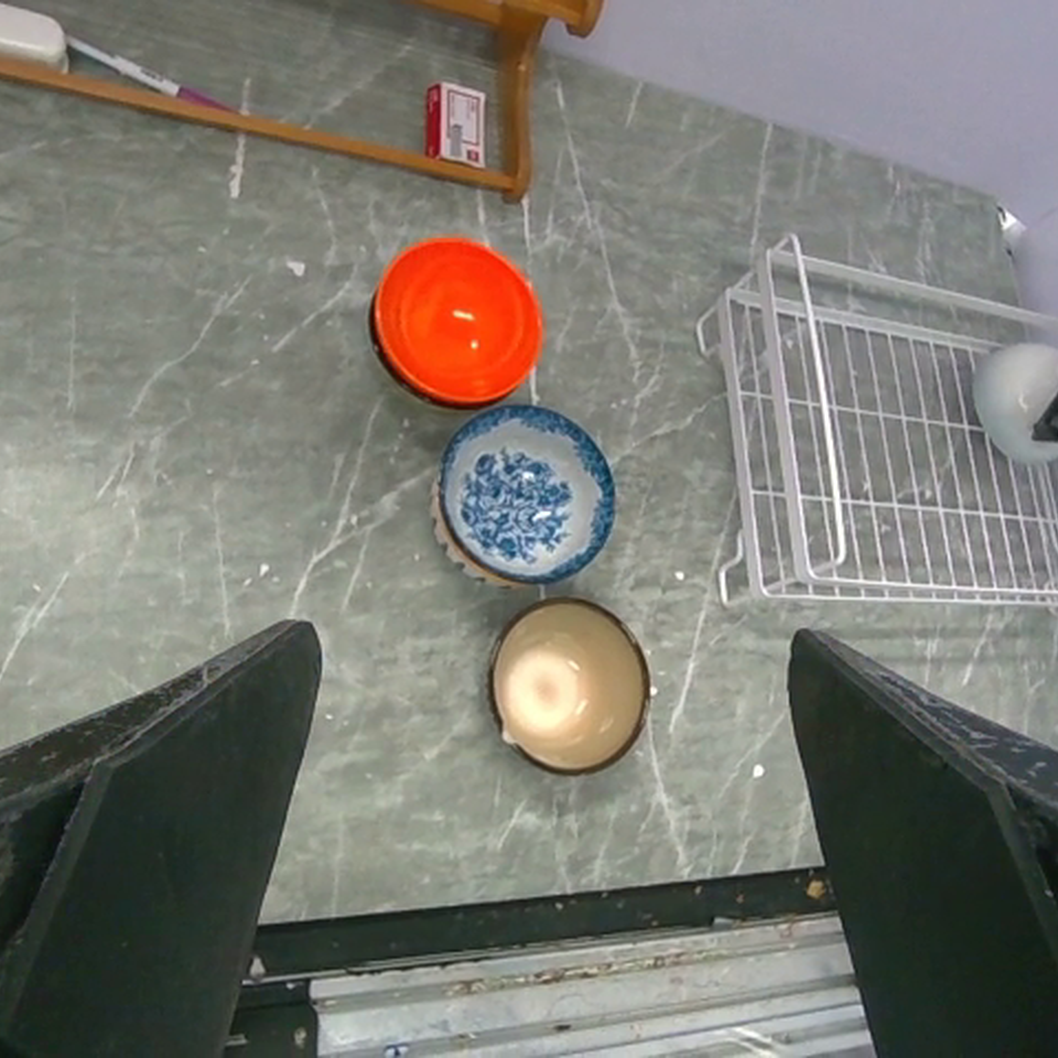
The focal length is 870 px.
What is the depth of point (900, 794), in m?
0.099
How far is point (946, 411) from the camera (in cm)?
85.8
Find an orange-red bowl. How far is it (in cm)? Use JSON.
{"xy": [455, 318], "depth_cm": 58.9}
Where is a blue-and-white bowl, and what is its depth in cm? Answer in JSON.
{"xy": [527, 483], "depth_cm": 60.5}
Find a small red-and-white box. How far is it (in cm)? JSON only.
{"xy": [455, 109], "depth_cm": 67.8}
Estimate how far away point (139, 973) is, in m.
0.090
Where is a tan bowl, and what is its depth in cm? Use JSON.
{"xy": [567, 682], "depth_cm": 59.7}
